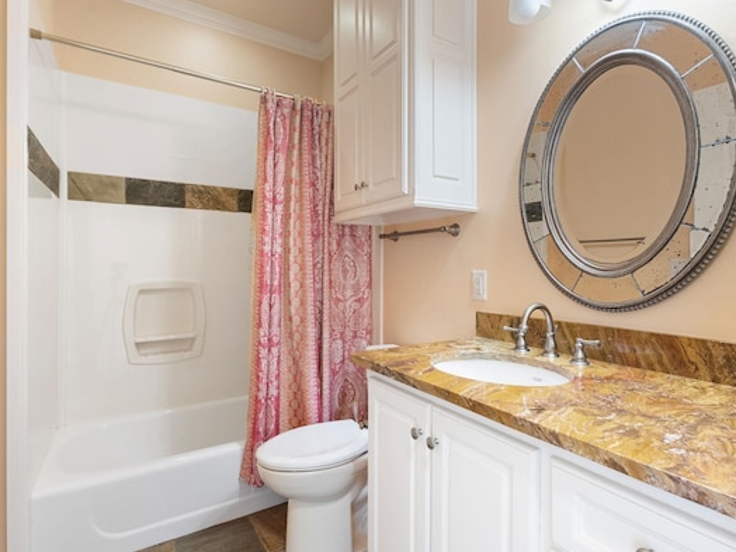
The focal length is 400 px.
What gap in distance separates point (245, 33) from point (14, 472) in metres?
2.60

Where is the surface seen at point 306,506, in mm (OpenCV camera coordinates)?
(-235, 896, 1585)

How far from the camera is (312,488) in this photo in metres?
1.52

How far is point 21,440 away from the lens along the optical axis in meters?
1.53

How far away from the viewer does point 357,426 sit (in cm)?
188

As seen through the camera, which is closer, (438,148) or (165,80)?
(438,148)

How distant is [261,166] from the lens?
6.29 feet

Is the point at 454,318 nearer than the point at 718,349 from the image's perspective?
No

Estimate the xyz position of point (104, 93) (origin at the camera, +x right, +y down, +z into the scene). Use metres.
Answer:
(-1.45, -1.01, 2.28)

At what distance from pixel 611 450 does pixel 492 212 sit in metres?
1.09

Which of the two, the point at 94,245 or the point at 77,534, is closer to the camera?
the point at 77,534

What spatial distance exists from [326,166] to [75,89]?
1.43 metres

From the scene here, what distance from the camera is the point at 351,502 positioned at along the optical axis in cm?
170

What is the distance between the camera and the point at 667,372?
3.40 feet

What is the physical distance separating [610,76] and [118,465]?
9.37 feet

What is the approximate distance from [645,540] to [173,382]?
2.49 m

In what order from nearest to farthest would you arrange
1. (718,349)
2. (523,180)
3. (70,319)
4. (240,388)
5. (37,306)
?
(718,349)
(523,180)
(37,306)
(70,319)
(240,388)

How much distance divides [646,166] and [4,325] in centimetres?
220

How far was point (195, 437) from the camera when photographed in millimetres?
2515

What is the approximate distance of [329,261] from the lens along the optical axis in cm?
207

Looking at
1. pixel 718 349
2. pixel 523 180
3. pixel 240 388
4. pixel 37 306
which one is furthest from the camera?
pixel 240 388

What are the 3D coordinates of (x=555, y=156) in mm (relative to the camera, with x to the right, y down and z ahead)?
(634, -403, 1322)

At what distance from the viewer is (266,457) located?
5.13 ft
